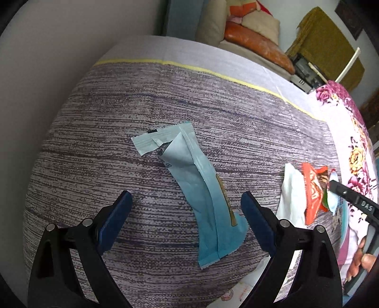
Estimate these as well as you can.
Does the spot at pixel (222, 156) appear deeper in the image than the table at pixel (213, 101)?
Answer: No.
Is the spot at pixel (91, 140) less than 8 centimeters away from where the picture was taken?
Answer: No.
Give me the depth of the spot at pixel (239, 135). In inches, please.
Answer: 7.0 inches.
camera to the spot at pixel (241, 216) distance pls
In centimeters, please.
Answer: 12.9 centimeters.
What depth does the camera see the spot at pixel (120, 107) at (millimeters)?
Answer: 157 millimeters.
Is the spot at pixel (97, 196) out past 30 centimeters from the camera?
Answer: No.
